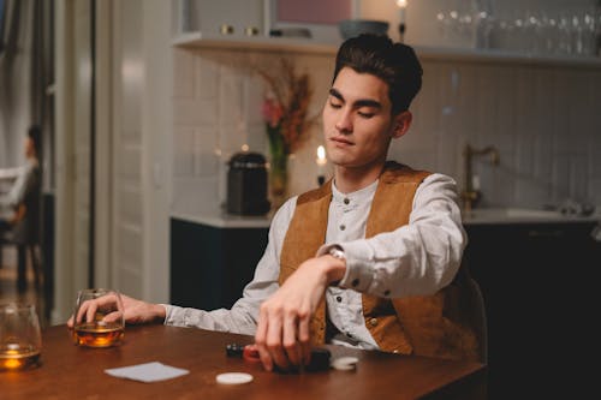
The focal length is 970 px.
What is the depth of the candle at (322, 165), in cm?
403.9
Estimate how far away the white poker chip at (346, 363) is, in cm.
157.7
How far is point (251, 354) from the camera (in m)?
1.63
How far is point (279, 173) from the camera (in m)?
4.30
